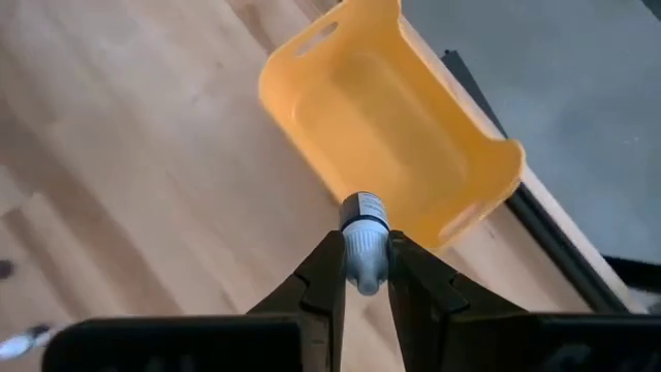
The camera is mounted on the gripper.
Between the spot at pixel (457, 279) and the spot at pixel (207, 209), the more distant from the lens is the spot at pixel (207, 209).
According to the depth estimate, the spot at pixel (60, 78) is 34 centimeters from the camera.
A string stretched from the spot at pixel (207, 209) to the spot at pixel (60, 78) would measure 21 centimeters.
